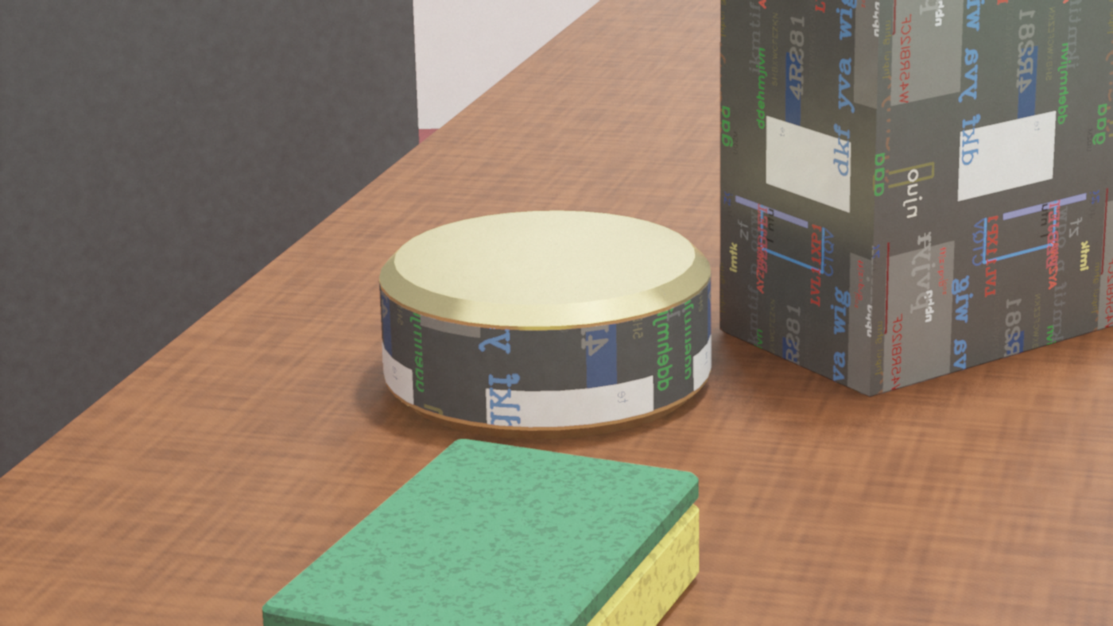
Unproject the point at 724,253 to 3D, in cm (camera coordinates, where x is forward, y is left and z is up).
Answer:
(63.3, -4.6, 1.6)

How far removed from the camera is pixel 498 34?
3355mm

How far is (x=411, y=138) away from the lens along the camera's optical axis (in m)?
1.496

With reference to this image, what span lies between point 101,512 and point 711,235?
0.252 metres

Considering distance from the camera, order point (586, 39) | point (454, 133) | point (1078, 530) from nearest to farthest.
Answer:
point (1078, 530) → point (454, 133) → point (586, 39)

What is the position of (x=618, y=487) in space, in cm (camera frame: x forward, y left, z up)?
(48.4, -1.3, -3.6)

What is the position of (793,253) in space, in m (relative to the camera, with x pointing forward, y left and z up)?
(0.607, -0.062, 0.016)

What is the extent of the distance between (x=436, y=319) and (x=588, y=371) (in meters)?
0.039

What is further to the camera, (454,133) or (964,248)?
(454,133)

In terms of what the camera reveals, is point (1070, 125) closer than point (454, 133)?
Yes

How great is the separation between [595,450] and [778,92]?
107 mm

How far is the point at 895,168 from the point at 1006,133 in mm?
37

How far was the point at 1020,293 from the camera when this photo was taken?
24.17 inches

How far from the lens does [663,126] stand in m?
0.848

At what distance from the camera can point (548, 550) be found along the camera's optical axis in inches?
17.96

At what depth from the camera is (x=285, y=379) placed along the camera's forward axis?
2.019 ft

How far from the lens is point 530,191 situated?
0.775m

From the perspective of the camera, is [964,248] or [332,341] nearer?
[964,248]

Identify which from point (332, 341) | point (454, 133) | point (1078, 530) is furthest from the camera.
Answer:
point (454, 133)

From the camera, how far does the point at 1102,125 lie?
0.614 meters

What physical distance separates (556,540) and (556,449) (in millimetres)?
107

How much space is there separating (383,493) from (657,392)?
7.6 centimetres

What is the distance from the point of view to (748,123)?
61.2cm
